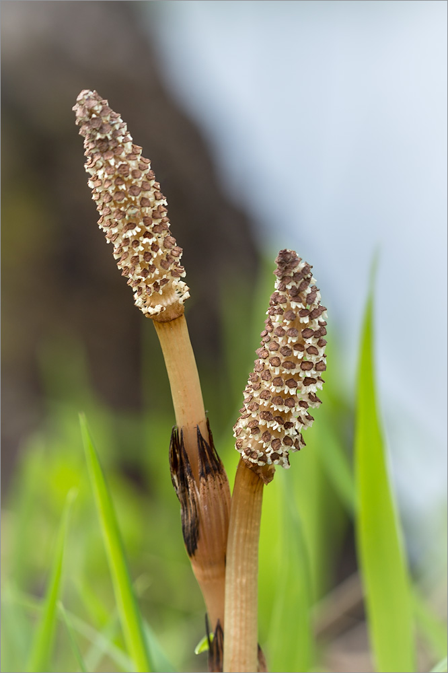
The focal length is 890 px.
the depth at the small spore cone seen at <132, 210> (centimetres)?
10.6 centimetres.
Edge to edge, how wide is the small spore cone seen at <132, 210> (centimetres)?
0.8 centimetres.
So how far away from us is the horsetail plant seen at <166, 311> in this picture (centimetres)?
11.4 centimetres.
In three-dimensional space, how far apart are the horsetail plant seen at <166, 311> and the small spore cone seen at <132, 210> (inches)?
0.6 inches.
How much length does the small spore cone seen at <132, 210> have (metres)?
0.029 metres.
